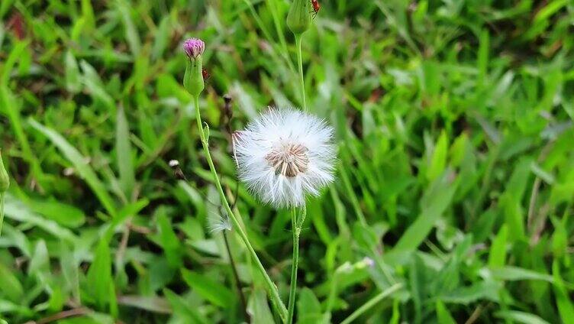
The dandelion seed located at x=285, y=157 less wide than 4 centimetres? -> yes
Quick one: depth of the dandelion seed located at x=285, y=157 in centimetres? Number only. -> 20.5
From end to end, how long is the unopened bud located at x=194, y=66 in centimetres? Number only. -> 1.2
